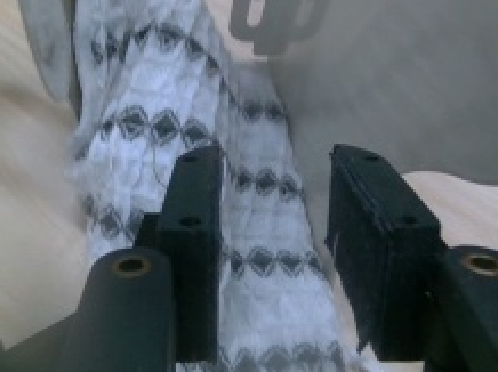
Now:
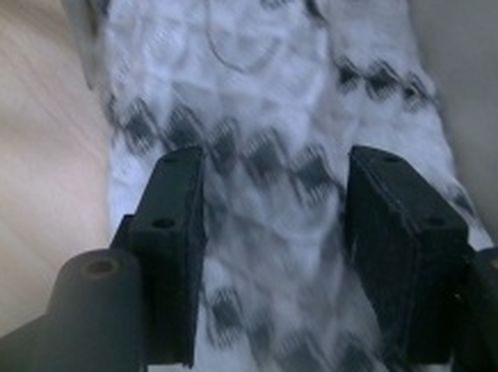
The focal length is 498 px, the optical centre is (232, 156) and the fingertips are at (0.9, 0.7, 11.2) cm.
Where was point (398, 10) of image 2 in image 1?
[280, 131]
